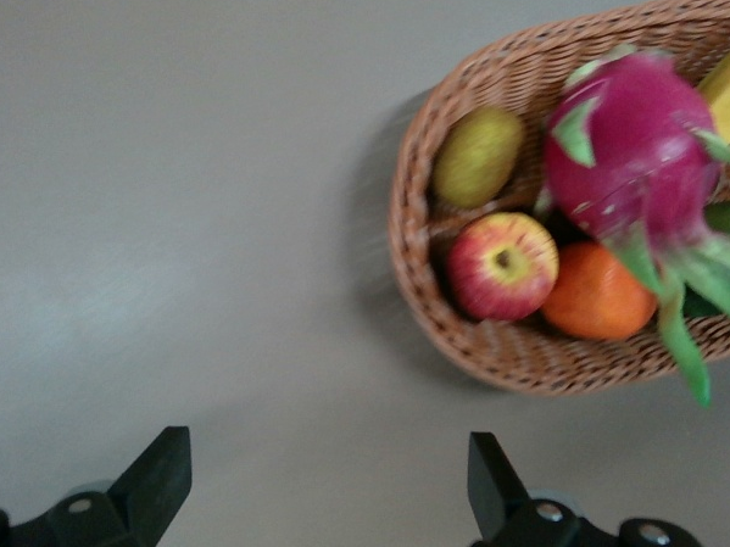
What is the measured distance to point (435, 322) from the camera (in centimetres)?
30.6

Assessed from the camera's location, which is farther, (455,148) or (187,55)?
(187,55)

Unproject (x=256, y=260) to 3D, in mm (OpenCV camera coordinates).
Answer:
(-81, -10, 350)

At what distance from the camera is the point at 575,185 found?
0.952ft

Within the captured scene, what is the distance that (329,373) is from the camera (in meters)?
0.363

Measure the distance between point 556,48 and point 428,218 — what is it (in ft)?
0.451

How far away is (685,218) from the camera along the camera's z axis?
0.900 feet

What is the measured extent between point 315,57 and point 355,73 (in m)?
0.031

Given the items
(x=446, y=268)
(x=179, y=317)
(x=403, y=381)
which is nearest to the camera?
(x=446, y=268)

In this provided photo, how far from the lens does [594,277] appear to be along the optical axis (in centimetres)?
30.5

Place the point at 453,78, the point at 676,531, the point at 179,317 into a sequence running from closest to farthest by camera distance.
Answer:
1. the point at 676,531
2. the point at 453,78
3. the point at 179,317

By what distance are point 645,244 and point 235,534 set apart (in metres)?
0.353

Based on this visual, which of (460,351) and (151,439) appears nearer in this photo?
(460,351)

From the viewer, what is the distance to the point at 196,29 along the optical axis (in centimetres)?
33.4

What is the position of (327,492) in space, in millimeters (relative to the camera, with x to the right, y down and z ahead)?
(-30, 173, 369)

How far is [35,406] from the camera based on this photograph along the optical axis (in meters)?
0.339

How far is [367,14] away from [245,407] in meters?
0.308

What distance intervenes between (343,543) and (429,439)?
0.109 metres

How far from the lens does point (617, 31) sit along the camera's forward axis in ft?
0.997

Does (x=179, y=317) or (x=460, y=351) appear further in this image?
(x=179, y=317)

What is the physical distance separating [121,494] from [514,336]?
288 millimetres

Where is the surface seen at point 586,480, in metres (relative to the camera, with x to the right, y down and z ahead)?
(0.187, 0.174, 0.394)

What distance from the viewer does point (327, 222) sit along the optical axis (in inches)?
13.96
